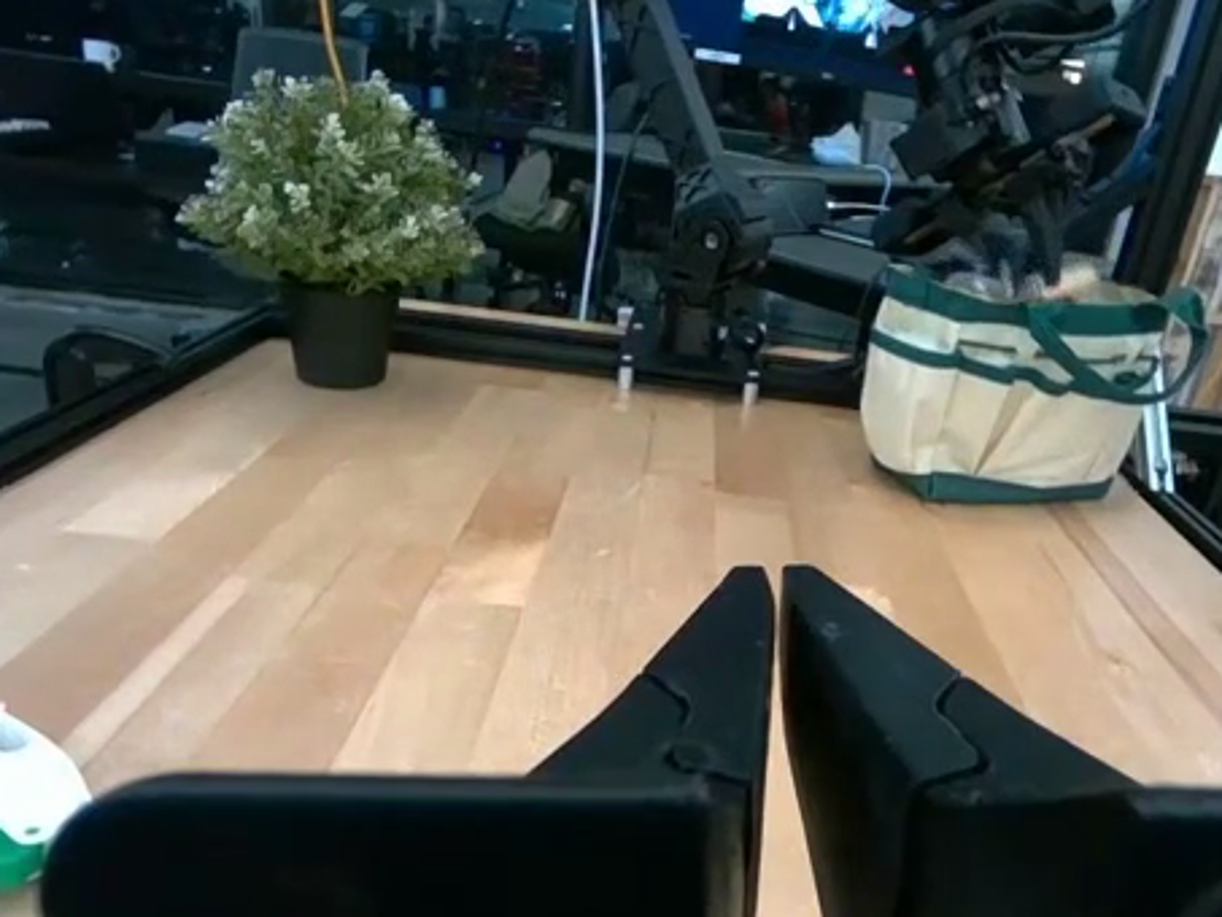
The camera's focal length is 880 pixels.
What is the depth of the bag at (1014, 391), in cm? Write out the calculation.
Physical size ≈ 20.1 cm
Opposite edges: (866, 378), (1156, 404)
Size in pixels = √((1156 - 866)² + (404 - 378)²) = 291 px
Depth = focal length · physical size / size in pixels = 880 · 20.1 / 291 = 60.8 cm
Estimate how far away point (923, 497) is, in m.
0.618
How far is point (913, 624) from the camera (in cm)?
46.6
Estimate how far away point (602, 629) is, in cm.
42.5
